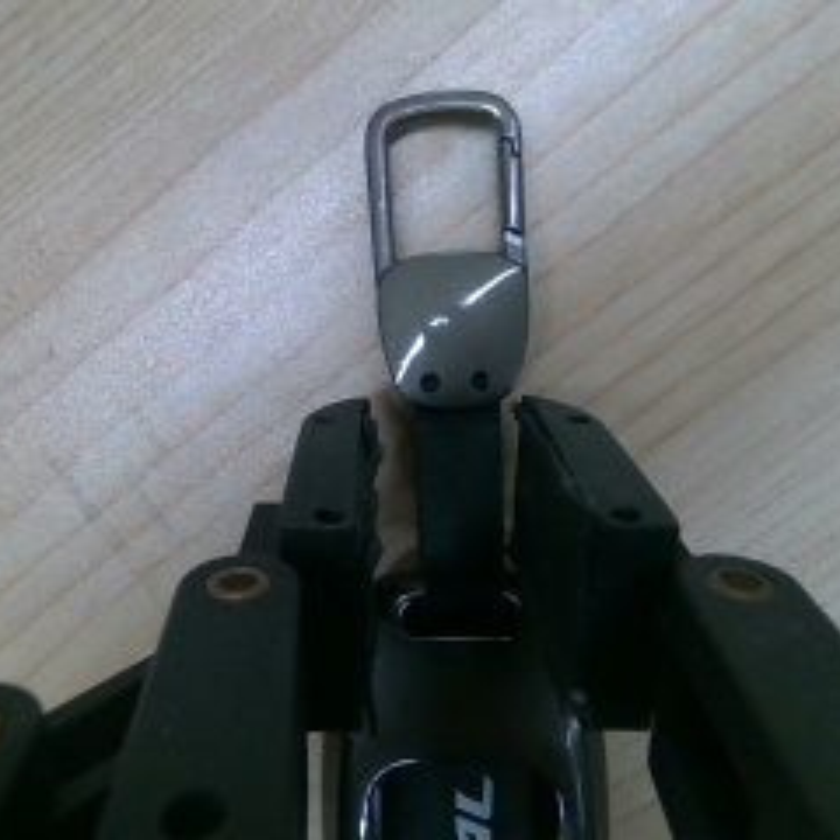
(1) Width across the grey metal carabiner clip, please. [centimeters] Return JSON.
Solution: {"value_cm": 2.1}
(2) Give me the range from the camera to the grey metal carabiner clip. [centimeters] Return JSON.
Solution: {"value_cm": 8.7}
